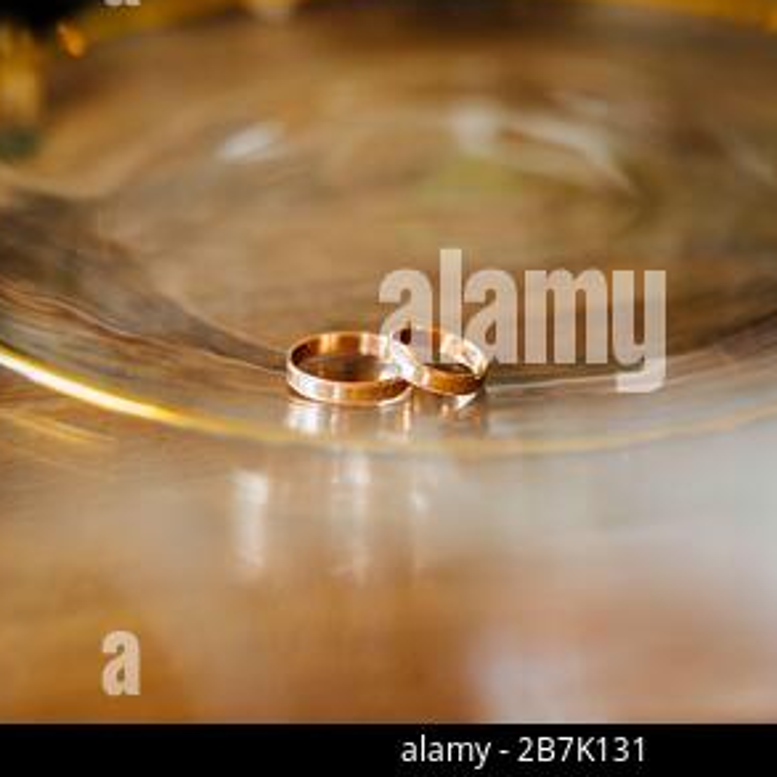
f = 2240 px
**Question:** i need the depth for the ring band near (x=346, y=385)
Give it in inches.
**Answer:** 15.5 inches.

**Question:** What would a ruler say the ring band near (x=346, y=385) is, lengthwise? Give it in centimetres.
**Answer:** 2.1 centimetres.

